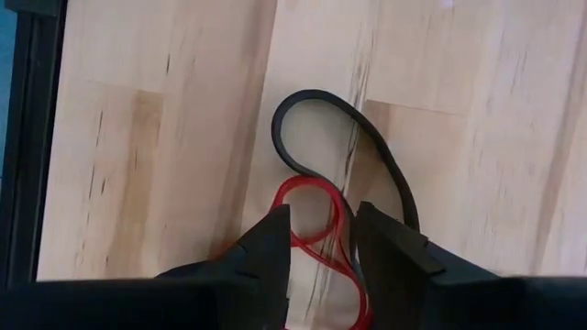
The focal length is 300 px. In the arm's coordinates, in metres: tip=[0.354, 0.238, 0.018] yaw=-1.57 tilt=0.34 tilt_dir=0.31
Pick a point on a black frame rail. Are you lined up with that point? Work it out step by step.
Black frame rail: pixel (41, 67)
Spot straight below the gripper: (328, 205)
Error right in the picture ≈ -0.132 m
Error up in the picture ≈ 0.061 m
Picture right, in the arm's axes = (cos(yaw), sin(yaw)) = (cos(-1.57), sin(-1.57)) = (0.001, -1.000)
Picture up, in the arm's axes = (-sin(yaw), cos(yaw)) = (1.000, 0.001)
Move = error right * picture right + error up * picture up = -0.132 * (0.001, -1.000) + 0.061 * (1.000, 0.001) = (0.061, 0.132) m
Target = tip + move = (0.354, 0.238) + (0.061, 0.132) = (0.415, 0.370) m
Length of the move = sqrt(0.061^2 + 0.132^2) = 0.145 m
Lined up (within 0.02 m)? 0.145 >= 0.02, so no
